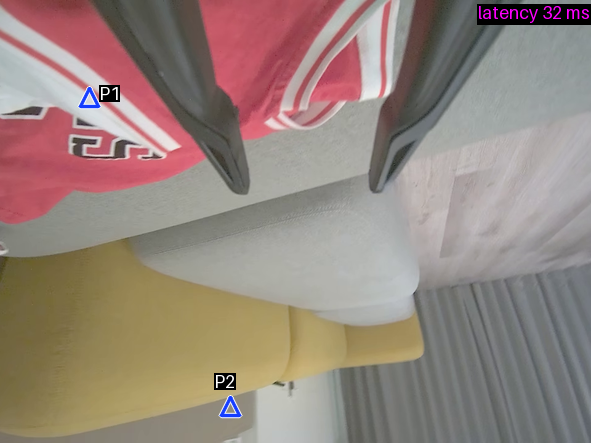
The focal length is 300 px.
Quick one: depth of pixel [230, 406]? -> Approximately 152 cm.
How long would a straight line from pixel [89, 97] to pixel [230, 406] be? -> Approximately 170 cm.
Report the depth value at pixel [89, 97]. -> Approximately 14 cm.
